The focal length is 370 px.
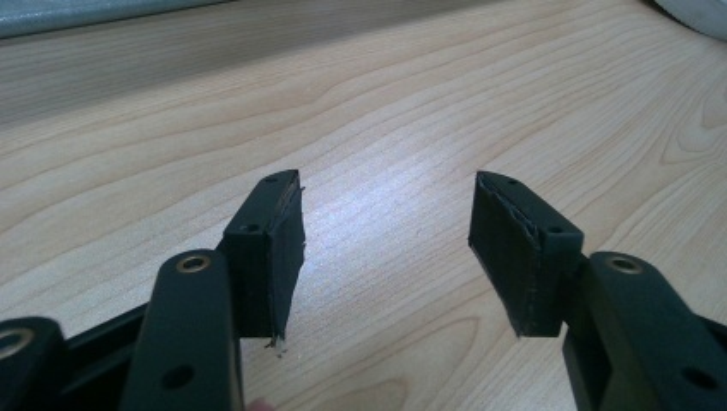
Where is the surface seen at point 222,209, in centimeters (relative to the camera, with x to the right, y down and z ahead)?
(-5.4, 0.2, 14.2)

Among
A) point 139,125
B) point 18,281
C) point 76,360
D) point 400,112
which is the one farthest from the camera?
point 400,112

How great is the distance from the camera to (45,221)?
0.407 ft

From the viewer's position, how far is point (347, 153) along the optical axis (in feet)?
0.560

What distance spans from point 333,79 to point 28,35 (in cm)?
13.0

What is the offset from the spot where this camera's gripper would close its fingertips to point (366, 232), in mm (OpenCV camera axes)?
(-9, 9, 43)

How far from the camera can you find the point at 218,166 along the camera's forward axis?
150mm

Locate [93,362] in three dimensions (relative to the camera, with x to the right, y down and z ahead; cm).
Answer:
(-4.7, 2.7, 6.4)

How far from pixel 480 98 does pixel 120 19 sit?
0.613 feet

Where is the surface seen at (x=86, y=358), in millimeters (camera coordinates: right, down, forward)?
(-48, 27, 64)

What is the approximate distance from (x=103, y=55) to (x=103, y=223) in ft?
0.264

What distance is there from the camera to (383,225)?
0.519ft

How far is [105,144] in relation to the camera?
14.2 cm

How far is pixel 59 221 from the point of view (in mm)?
125

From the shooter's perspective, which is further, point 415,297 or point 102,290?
point 415,297

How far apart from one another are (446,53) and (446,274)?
0.460 ft

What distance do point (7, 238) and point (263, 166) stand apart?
8.6cm

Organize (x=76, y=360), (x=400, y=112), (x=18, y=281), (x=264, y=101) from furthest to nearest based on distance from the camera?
(x=400, y=112), (x=264, y=101), (x=18, y=281), (x=76, y=360)

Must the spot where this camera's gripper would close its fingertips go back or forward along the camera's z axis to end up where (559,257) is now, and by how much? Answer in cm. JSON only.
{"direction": "back", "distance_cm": 3.5}

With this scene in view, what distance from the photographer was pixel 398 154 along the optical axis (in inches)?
7.01

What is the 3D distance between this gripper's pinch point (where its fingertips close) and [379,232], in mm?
46

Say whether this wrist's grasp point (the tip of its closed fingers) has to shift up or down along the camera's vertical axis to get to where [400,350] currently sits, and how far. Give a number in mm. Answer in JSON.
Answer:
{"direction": "down", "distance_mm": 51}

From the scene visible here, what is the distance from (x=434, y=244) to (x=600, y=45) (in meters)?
0.238

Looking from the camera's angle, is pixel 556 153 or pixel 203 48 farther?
pixel 556 153

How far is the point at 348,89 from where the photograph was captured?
189 mm

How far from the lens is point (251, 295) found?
8.0cm
